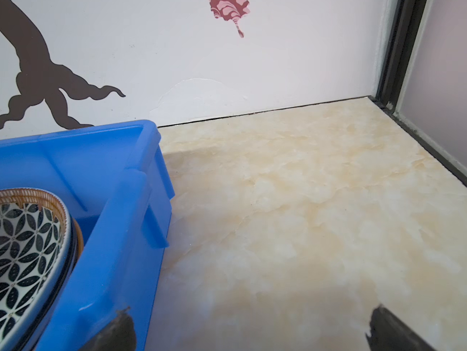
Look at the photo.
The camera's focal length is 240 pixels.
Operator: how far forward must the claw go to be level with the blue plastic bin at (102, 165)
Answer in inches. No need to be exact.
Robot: Roughly 6 inches.
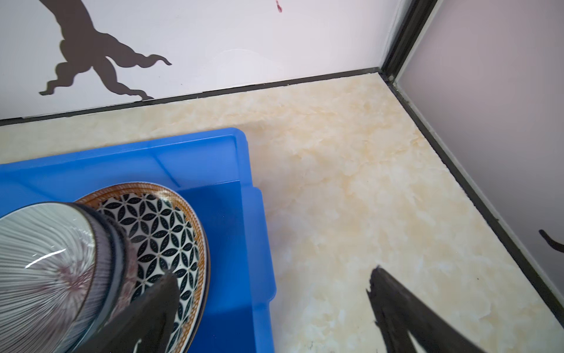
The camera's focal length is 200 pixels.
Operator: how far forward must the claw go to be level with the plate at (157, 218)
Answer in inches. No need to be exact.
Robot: Roughly 5 inches.
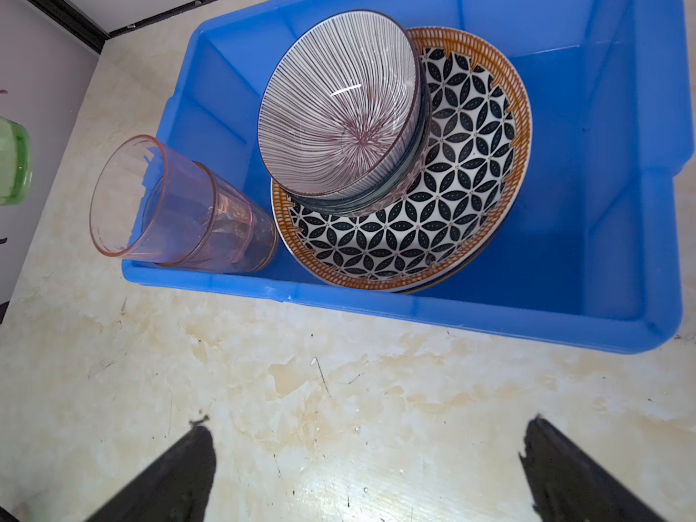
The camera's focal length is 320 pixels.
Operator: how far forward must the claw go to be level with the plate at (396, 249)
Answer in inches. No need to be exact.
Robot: Roughly 6 inches.
